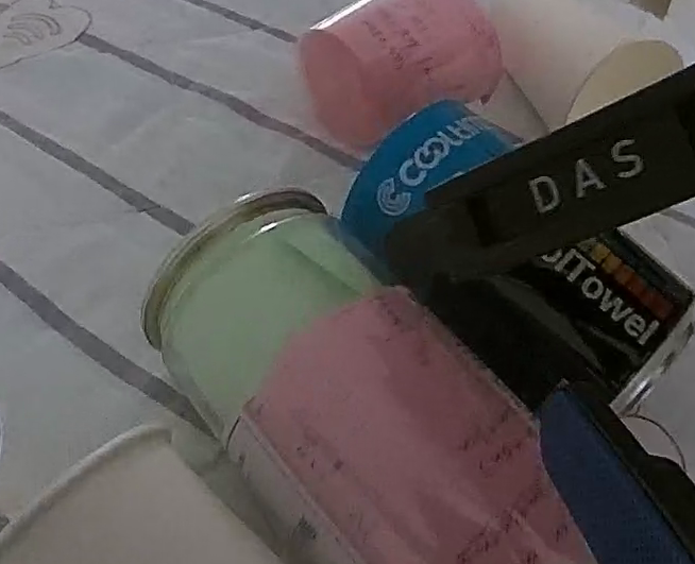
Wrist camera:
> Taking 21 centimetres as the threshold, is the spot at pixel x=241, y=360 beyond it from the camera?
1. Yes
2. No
2
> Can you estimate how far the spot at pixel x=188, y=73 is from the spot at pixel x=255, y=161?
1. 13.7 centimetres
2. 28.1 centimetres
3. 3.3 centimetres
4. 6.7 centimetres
4
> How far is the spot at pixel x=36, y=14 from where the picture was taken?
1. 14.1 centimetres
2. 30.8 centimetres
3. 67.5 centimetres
2
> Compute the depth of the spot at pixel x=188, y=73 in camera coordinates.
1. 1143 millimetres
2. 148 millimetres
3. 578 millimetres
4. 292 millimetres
4
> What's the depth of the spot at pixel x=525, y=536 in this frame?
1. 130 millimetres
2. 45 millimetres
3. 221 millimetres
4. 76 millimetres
1
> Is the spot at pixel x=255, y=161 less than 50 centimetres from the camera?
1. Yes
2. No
1
